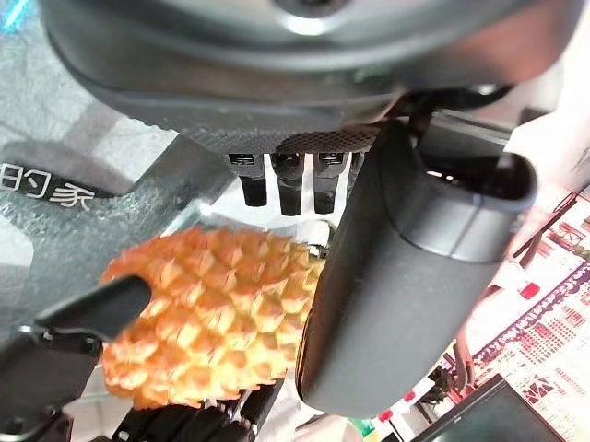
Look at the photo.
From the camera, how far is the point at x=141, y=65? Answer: Around 46 millimetres.
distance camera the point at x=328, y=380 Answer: The depth is 80 millimetres.
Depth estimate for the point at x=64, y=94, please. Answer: I'd estimate 463 millimetres.
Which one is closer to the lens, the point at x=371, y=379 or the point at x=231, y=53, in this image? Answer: The point at x=231, y=53 is in front.
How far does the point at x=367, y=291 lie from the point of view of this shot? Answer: Approximately 63 millimetres.
